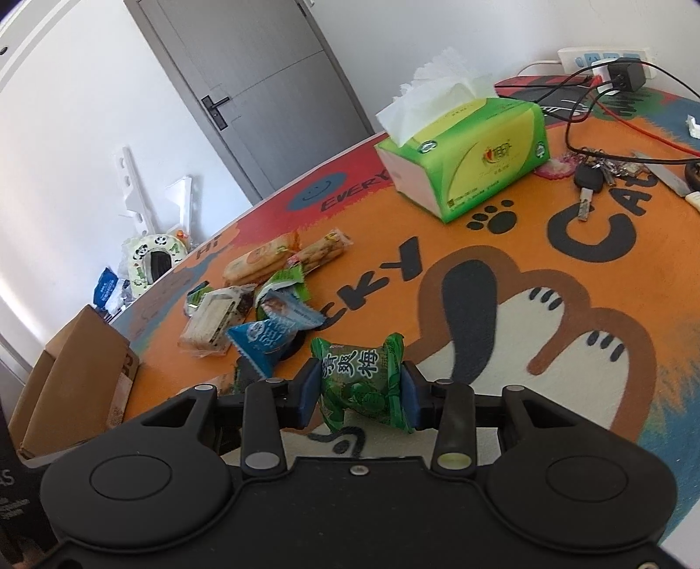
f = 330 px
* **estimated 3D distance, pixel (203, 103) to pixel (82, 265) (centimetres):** 130.3
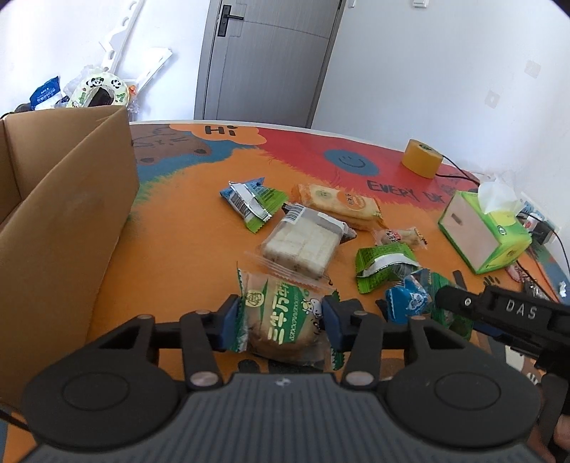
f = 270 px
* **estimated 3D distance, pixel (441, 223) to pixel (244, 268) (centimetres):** 26.5
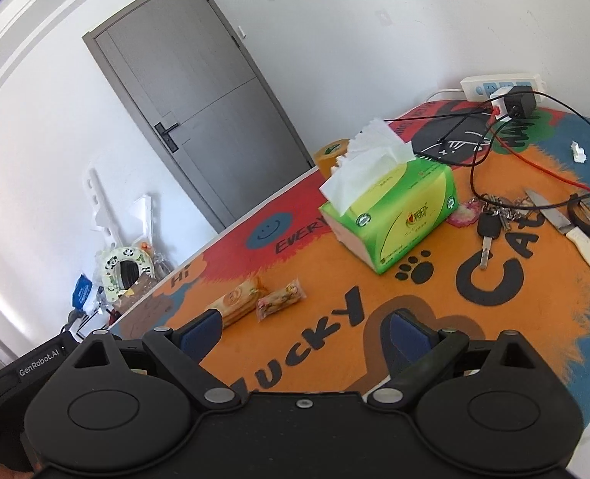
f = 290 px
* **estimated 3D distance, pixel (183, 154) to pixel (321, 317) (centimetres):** 173.7
